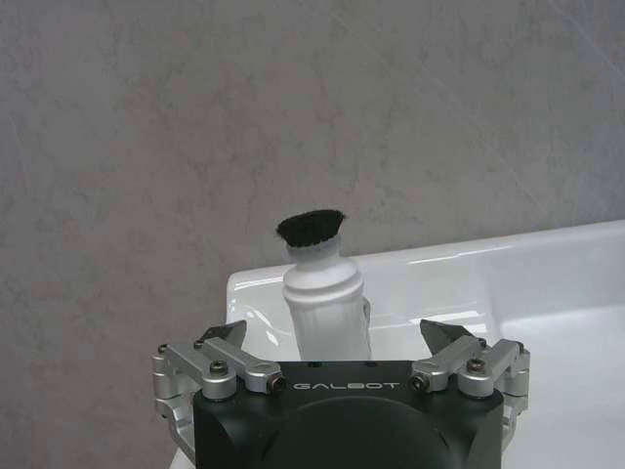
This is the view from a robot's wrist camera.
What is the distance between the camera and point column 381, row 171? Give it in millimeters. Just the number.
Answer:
320
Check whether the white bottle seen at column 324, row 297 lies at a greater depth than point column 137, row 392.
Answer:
Nope
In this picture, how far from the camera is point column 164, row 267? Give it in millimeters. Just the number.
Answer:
348
